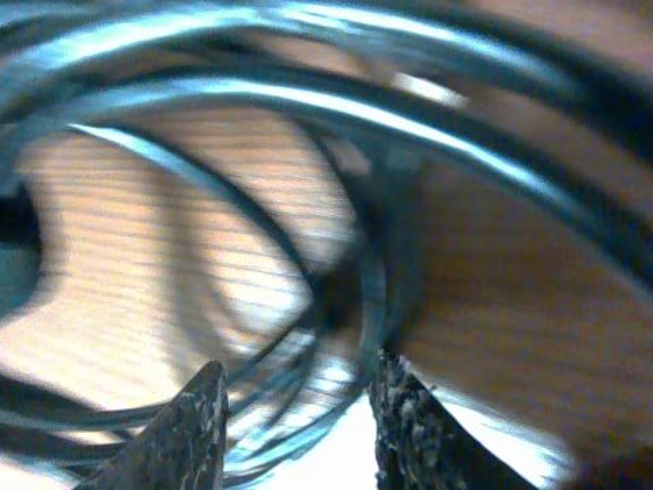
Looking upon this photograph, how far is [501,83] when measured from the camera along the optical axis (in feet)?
0.302

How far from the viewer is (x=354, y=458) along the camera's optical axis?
0.113 meters

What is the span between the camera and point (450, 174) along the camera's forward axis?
0.320ft

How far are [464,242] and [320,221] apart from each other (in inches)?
1.35

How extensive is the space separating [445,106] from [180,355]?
102mm

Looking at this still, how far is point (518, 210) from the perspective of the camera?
3.67 inches

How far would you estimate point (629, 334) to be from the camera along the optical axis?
88 millimetres

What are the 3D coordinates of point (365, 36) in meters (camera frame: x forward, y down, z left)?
(0.098, -0.046, -0.008)

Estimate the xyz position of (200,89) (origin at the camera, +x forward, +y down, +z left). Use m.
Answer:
(0.100, -0.036, 0.029)

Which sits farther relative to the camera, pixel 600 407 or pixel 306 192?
pixel 306 192

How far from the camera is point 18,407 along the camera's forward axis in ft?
0.544

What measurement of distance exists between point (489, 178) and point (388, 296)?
0.111 feet

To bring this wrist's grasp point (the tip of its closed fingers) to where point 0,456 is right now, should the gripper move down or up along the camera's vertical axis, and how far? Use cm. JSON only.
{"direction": "down", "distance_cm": 5.7}

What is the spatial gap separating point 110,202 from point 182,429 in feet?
0.326

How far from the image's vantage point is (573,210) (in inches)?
3.49

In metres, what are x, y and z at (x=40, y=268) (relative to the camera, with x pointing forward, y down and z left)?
(0.068, 0.004, 0.047)

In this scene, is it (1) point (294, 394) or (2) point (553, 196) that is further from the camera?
(1) point (294, 394)

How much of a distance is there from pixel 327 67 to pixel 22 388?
17.3cm

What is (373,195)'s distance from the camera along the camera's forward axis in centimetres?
10.5

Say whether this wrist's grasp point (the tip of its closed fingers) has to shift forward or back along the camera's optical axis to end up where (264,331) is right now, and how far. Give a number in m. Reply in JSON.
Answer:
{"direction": "forward", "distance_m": 0.026}

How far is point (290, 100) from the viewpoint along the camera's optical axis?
0.099 metres

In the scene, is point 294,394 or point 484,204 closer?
point 484,204

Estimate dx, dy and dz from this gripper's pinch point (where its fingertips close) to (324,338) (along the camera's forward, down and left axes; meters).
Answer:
(0.019, -0.011, -0.007)

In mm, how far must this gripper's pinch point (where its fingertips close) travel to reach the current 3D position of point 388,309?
32

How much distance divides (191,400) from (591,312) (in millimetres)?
77
